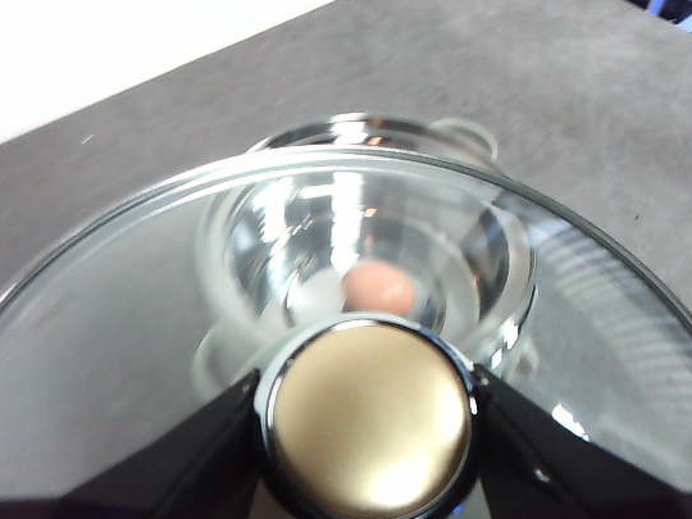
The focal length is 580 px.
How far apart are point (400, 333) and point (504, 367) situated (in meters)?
0.091

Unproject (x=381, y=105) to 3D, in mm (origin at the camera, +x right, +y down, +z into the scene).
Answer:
(43, -188, 711)

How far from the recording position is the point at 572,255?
0.625 ft

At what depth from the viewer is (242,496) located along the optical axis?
10.7 centimetres

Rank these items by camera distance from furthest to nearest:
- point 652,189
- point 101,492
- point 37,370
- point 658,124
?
point 658,124 > point 652,189 > point 37,370 > point 101,492

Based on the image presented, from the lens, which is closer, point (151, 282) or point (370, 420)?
point (370, 420)

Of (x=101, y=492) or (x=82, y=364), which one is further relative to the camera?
(x=82, y=364)

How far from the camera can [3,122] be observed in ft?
2.153

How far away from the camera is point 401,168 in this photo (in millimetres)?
201

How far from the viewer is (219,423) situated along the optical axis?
4.00 inches

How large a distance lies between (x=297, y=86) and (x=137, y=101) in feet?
0.629

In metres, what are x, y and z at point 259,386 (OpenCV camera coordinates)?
(-0.017, 0.025, 0.117)

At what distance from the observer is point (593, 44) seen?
795 millimetres

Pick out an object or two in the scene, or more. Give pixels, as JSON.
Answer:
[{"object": "glass lid", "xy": [100, 344]}]

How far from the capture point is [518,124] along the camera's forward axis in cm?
69.1

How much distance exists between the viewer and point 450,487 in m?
0.099

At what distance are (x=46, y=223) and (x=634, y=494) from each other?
0.617 m
